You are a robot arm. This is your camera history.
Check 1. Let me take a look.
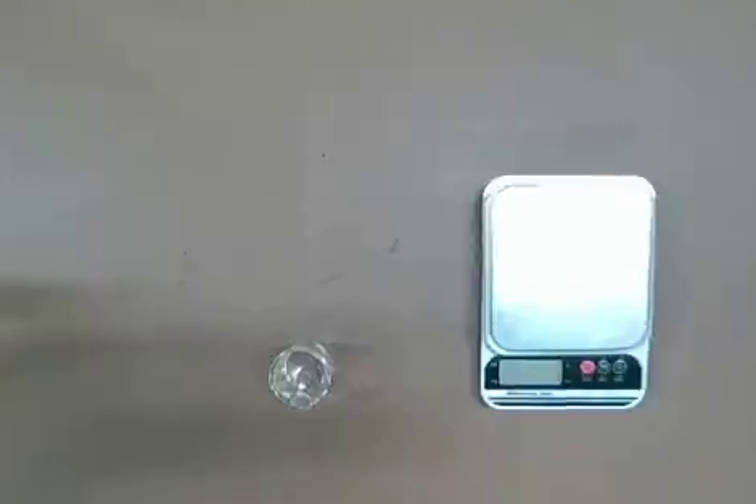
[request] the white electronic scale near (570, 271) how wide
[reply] about 14.6 centimeters
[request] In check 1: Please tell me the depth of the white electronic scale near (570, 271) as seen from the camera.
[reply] about 52.5 centimeters
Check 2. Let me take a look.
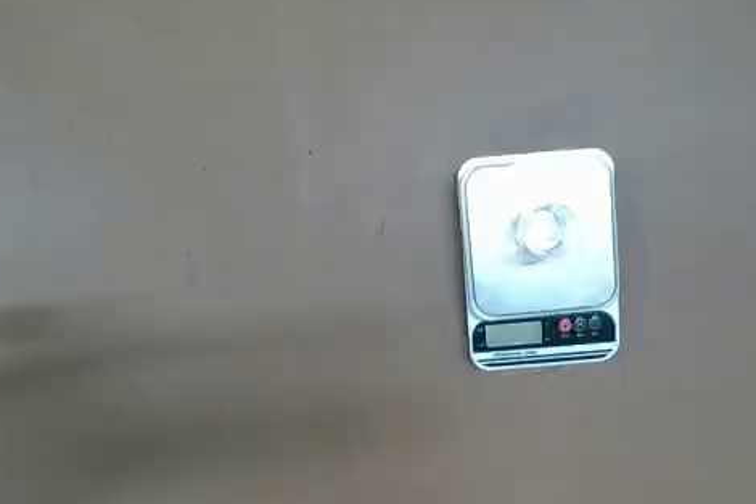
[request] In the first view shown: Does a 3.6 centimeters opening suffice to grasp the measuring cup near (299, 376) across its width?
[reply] no
